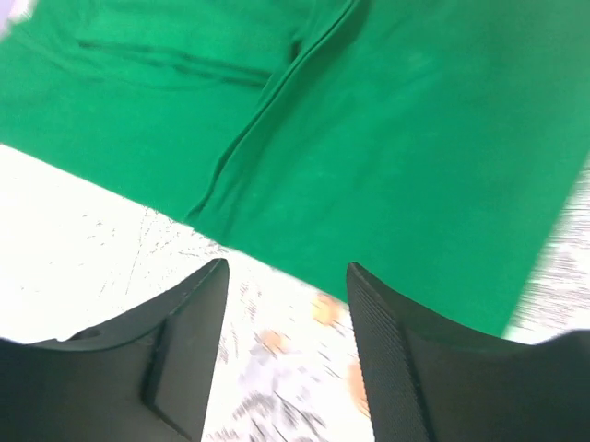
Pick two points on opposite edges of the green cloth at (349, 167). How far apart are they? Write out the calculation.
True size ~ 34.1 cm
Opposite edges: (59, 167), (581, 167)
Size in pixels = 581 - 59 = 522 px
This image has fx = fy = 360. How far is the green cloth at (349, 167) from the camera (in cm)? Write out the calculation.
Distance from the camera = focal length * true size / size in pixels = 360 * 34.1 / 522 = 23.5 cm
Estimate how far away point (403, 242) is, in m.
0.214
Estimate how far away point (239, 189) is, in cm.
23.5
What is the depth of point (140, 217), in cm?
25.3
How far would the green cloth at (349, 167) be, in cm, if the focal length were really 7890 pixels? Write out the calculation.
Distance from the camera = focal length * true size / size in pixels = 7890 * 34.1 / 522 = 515.4 cm
